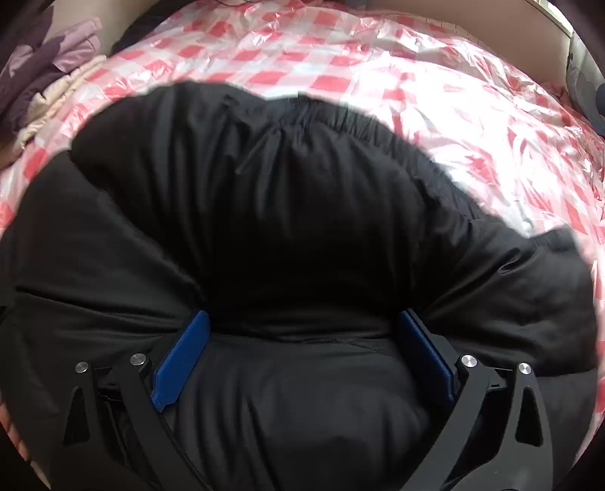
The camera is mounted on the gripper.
Seen from the camera, pixel (417, 70) lies at a depth of 11.8 inches.
Judging by eye, pixel (420, 68) is 11.9 inches from the camera.
The camera is separated from pixel (416, 342) by 3.4 inches.
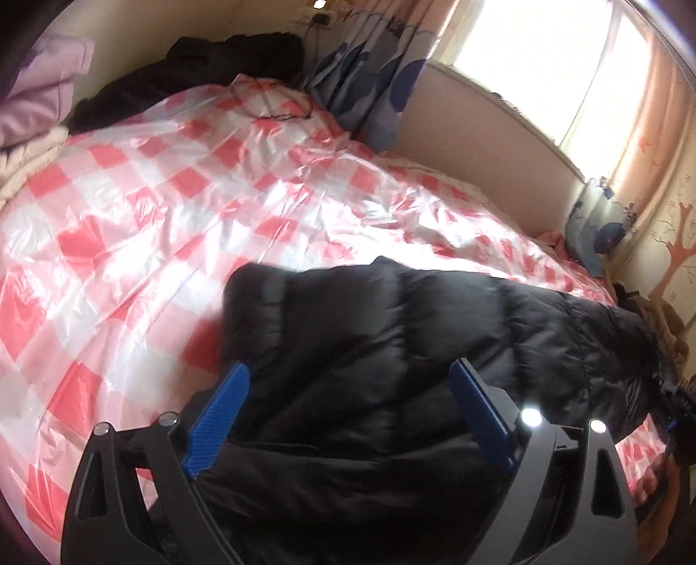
Seen from the camera, pixel (198, 327) lies at a depth of 9.2 inches.
Judging by eye, pixel (530, 158) is 30.8 inches from the camera.
The camera is separated from pixel (512, 144) by 30.1 inches.
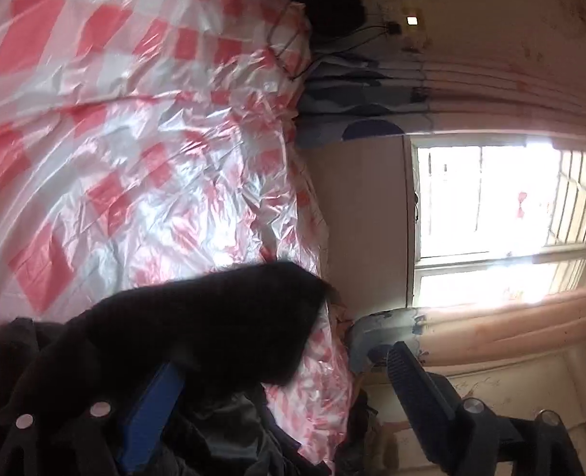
Seen from the camera, pixel (272, 155) lies at a depth of 26.1 inches.
Judging by eye, pixel (475, 413) is 2.3 inches from the camera.
The camera is separated from pixel (260, 73) by 21.4 inches.
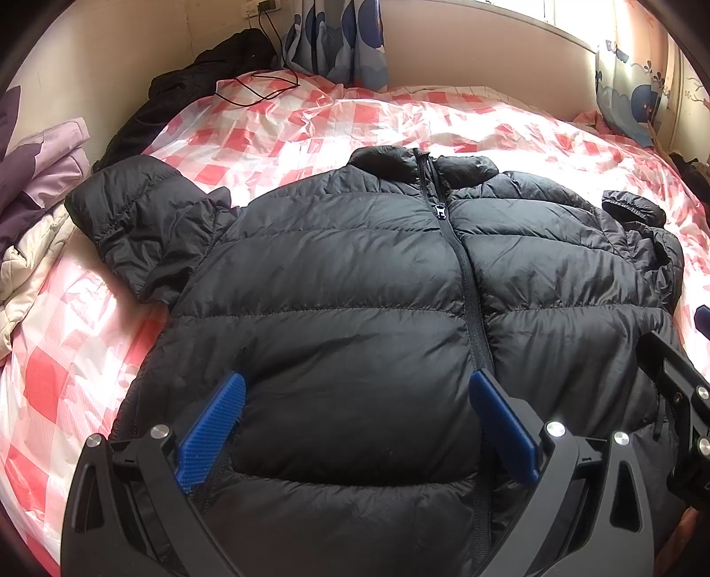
Seen from the camera, pixel (369, 414) lies at a depth of 5.1 inches.
Judging by eye, pixel (357, 204) is 11.2 inches from the camera.
The camera is separated from pixel (159, 360) by 6.3 inches.
